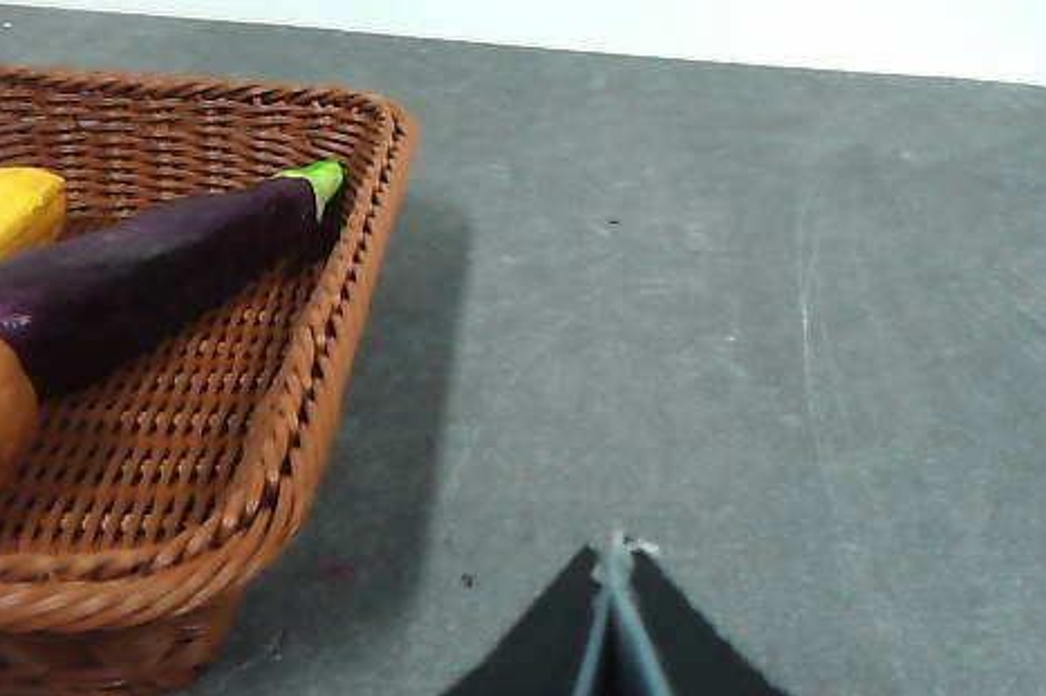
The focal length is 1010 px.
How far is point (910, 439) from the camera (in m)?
0.362
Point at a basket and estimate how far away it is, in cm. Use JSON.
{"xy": [169, 475], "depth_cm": 29.9}
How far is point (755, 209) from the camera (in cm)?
51.5
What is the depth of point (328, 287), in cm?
30.0
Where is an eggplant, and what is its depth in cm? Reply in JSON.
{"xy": [79, 303], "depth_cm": 29.4}
